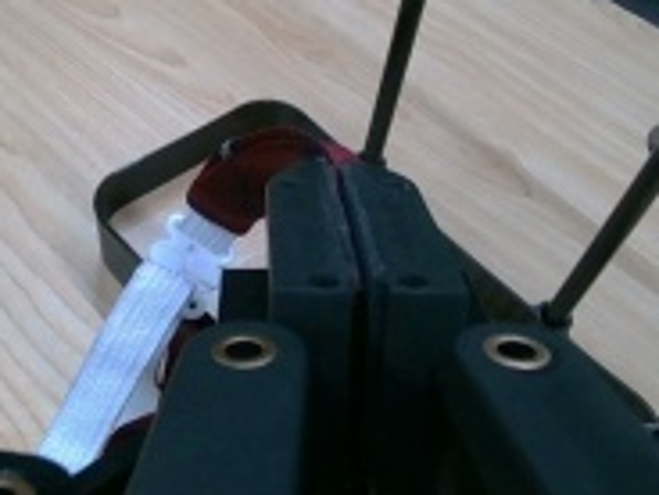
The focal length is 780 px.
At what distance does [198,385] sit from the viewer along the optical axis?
67 millimetres

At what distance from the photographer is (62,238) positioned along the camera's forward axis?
0.986ft

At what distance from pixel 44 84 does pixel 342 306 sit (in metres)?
0.312

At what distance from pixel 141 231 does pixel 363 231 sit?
22.0cm

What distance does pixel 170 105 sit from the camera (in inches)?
13.96

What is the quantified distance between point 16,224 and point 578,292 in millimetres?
210

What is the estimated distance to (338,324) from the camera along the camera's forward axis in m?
0.080

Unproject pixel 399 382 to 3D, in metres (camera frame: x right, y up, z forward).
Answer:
(0.007, -0.014, 0.081)

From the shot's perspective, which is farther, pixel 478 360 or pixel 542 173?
pixel 542 173

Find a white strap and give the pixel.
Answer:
[130, 349]

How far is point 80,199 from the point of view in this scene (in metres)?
0.314

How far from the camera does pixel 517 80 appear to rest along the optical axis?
40.6cm

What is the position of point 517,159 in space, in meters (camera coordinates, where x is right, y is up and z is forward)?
(0.087, 0.041, 0.370)

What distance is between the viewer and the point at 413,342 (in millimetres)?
81

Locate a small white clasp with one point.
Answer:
(188, 242)

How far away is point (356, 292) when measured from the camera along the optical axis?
0.083m

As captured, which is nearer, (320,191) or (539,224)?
(320,191)

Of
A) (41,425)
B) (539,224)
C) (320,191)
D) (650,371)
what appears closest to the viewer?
(320,191)

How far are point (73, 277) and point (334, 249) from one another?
0.226 meters
